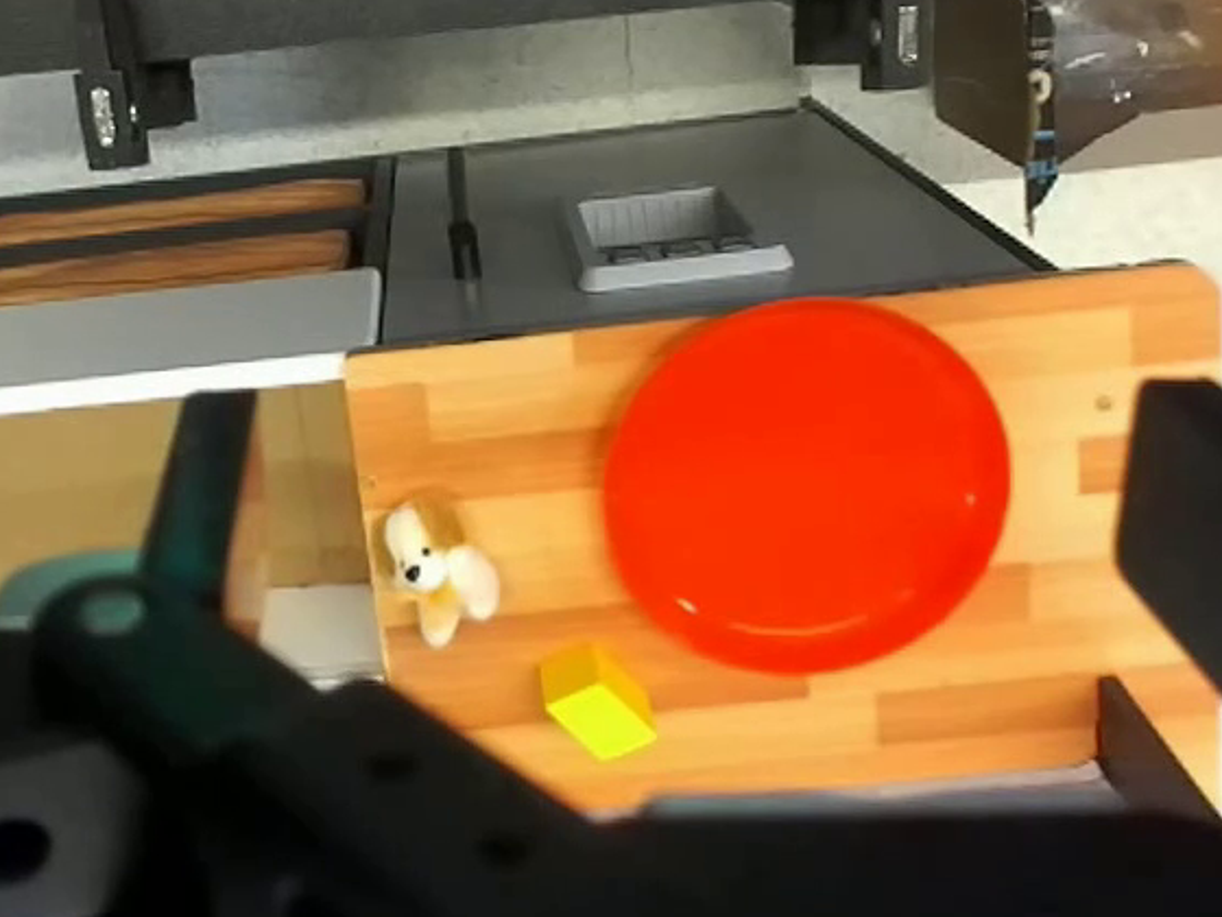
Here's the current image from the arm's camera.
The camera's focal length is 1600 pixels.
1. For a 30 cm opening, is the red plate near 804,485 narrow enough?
Yep.
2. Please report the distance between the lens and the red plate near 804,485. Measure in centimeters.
The depth is 72.0 cm.
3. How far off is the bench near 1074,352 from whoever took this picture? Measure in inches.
I'd estimate 28.1 in.
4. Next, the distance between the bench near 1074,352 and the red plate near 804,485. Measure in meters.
Just about 0.133 m.
